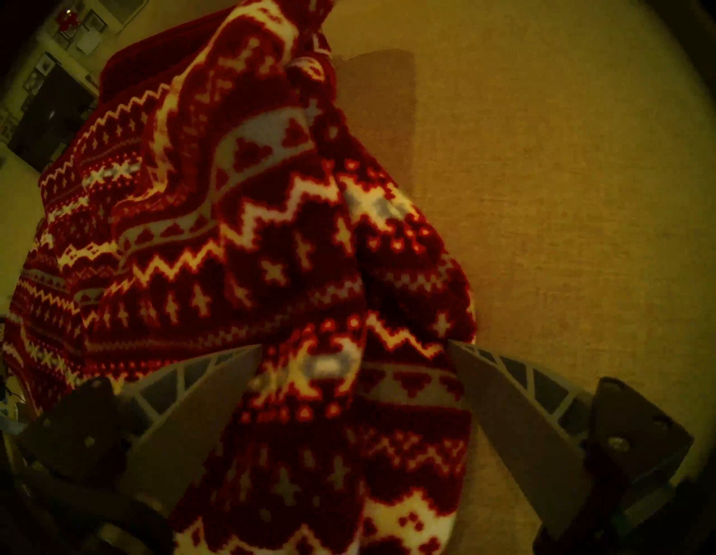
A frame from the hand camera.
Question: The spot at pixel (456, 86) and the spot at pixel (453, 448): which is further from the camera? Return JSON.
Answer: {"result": "spot at pixel (456, 86)"}

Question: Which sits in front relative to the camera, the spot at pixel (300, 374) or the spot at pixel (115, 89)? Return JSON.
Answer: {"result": "spot at pixel (300, 374)"}

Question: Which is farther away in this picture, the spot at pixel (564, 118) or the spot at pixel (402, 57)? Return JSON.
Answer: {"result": "spot at pixel (402, 57)"}

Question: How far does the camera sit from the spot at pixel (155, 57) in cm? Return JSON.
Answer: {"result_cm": 18.9}

